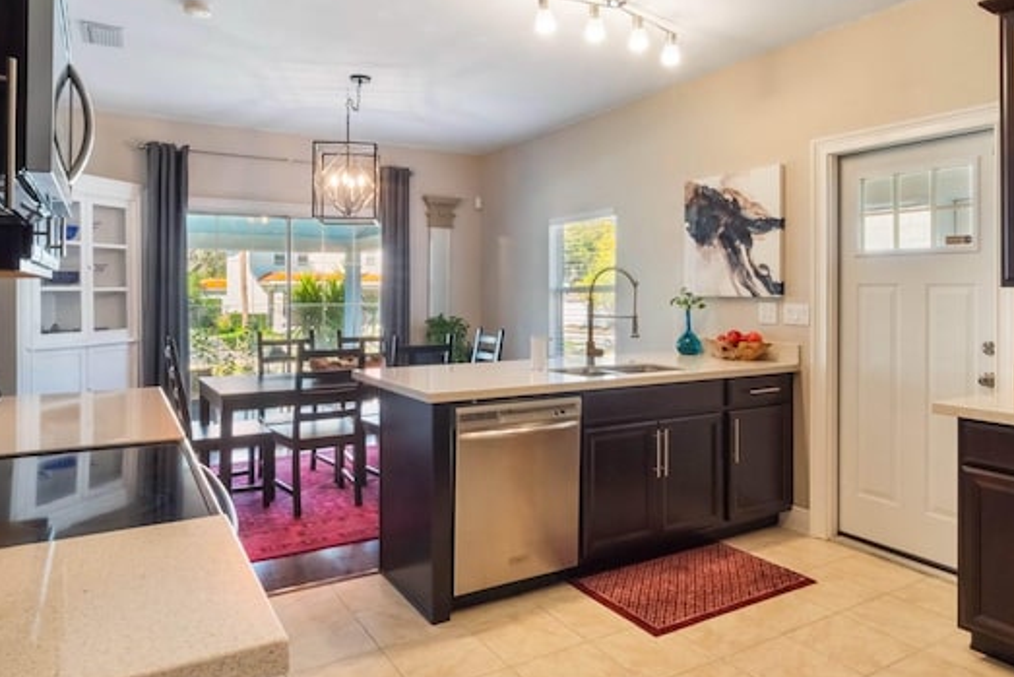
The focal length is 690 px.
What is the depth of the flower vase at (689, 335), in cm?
418.8
